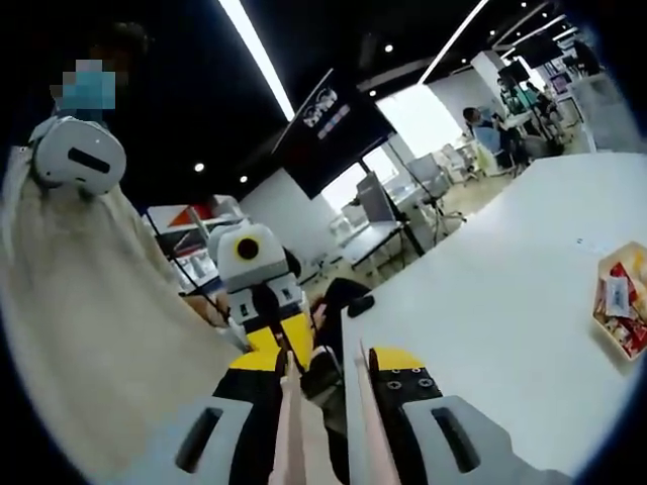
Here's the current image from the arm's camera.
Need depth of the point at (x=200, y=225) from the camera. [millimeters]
About 1911 millimeters
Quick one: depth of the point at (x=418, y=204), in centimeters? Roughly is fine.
About 209 centimeters
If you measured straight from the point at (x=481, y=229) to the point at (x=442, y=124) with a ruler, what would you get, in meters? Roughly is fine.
About 5.09 meters
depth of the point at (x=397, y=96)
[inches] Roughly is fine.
About 160 inches
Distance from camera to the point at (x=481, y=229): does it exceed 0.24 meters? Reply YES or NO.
YES
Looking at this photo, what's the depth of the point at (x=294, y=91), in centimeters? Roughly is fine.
About 260 centimeters
